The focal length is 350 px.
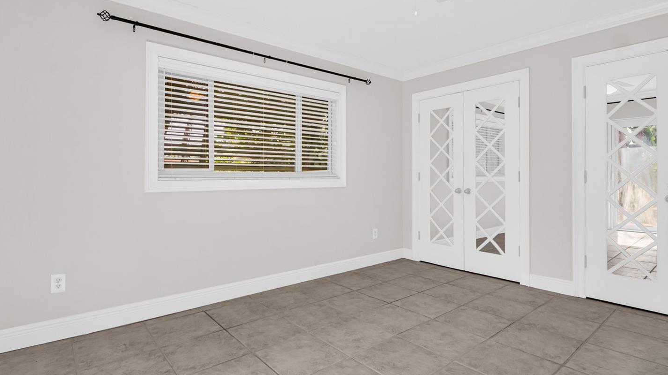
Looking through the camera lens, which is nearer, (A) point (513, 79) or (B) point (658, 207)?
(B) point (658, 207)

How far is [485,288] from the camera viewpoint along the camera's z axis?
3.51 m

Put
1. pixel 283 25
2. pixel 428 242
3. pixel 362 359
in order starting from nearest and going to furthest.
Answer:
1. pixel 362 359
2. pixel 283 25
3. pixel 428 242

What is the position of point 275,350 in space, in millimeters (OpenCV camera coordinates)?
(-378, 1042, 2239)

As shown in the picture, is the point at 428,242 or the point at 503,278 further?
the point at 428,242

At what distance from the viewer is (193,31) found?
2957 millimetres

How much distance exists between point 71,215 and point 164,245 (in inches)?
26.2

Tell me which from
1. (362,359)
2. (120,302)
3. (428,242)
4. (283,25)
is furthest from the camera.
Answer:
(428,242)

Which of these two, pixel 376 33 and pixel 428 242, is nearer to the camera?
pixel 376 33

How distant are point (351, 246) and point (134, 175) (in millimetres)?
2443

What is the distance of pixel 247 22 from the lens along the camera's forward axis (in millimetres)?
3166

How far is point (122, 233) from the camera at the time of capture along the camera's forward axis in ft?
8.61

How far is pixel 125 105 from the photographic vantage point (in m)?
2.63

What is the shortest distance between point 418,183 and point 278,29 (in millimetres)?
2536

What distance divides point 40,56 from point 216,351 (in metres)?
2.27

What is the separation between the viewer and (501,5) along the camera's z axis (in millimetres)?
2845

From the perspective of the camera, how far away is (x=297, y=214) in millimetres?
3680

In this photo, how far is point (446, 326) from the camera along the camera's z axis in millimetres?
2597

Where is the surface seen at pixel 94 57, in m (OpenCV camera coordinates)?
(-1.73, -0.94, 2.50)

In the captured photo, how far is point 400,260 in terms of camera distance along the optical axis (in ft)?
15.3

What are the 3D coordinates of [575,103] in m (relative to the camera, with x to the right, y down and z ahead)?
(2.21, -0.77, 3.23)

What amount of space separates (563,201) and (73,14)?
169 inches

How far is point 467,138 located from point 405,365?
2.78 meters
